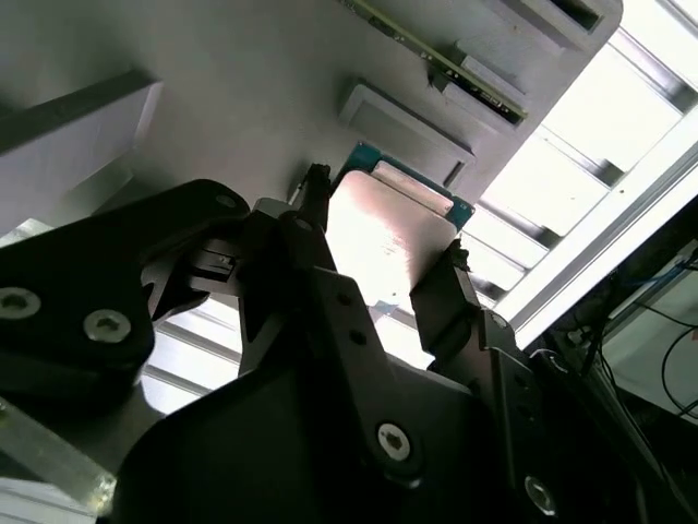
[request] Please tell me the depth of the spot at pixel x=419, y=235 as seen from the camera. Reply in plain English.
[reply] Around 5.5 in.
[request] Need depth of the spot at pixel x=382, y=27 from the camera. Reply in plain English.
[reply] It's about 6.1 in away.
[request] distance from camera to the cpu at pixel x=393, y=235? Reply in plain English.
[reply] Somewhere near 5.5 in.
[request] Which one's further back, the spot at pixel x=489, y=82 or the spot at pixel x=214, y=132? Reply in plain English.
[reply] The spot at pixel x=214, y=132 is the more distant one.
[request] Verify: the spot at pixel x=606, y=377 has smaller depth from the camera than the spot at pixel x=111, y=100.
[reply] No
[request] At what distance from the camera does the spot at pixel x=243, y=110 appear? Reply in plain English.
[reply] About 7.1 in from the camera.
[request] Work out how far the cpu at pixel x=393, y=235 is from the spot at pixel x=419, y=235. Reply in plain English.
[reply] It comes to 0.3 in.
